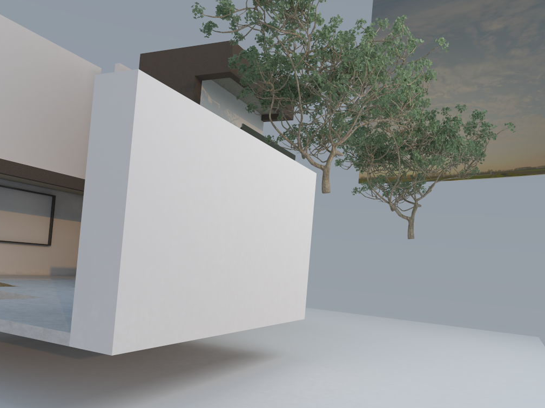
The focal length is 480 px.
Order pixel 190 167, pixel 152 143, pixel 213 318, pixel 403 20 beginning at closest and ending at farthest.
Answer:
pixel 152 143
pixel 190 167
pixel 213 318
pixel 403 20

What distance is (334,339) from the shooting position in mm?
9748

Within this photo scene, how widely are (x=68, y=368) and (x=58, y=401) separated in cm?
133

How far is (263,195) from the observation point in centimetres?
612

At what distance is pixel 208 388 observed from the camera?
17.3ft

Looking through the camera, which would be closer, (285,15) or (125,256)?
(125,256)

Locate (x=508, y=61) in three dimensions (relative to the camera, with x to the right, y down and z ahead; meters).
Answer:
(9.14, -5.50, 19.08)

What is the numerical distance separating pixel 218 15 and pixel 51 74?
6.44 meters

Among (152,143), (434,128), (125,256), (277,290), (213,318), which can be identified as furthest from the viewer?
(434,128)

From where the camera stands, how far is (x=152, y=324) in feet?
13.8

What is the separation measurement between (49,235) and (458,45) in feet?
57.5

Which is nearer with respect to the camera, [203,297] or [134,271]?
[134,271]

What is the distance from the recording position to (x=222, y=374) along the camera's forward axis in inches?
236

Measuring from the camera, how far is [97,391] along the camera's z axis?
4832 millimetres

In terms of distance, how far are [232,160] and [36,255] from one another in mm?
8523

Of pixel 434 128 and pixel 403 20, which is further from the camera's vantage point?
pixel 434 128

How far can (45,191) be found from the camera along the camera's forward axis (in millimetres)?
12034

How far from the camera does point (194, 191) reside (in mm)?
4772

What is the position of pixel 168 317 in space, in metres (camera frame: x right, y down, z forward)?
(-0.98, 1.07, 4.42)

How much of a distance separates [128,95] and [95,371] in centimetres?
347

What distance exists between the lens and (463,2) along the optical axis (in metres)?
20.8

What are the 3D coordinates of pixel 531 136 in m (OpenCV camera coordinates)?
(9.58, -2.47, 17.94)

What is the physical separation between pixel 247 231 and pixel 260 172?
788 mm
